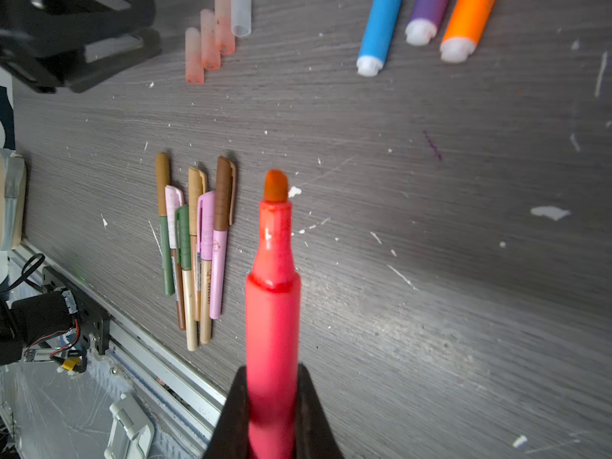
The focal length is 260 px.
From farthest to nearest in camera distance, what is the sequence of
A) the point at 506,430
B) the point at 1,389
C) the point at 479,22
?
the point at 1,389 → the point at 506,430 → the point at 479,22

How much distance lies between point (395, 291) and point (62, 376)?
0.575m

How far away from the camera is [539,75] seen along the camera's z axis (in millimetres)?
136

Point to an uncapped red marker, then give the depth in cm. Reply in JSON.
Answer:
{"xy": [272, 297], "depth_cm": 6.1}

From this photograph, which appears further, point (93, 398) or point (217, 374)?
point (93, 398)

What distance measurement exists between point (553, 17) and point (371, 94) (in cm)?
7.8

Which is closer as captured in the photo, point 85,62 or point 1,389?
point 85,62

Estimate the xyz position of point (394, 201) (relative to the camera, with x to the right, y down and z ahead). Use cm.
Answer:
(5.2, -1.6, 16.6)

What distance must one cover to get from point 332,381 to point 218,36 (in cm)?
25.8

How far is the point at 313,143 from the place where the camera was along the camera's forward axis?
182 mm

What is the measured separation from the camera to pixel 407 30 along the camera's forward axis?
5.70 inches

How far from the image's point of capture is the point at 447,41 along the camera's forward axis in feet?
0.453

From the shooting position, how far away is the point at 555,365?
0.144m

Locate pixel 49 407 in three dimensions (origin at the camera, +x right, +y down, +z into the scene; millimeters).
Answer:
(-507, 331, 440)

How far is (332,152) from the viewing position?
178 millimetres

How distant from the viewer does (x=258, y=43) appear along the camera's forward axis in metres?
0.192

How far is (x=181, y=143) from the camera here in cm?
23.4

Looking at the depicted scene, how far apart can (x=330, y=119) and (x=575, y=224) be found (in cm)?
13.3
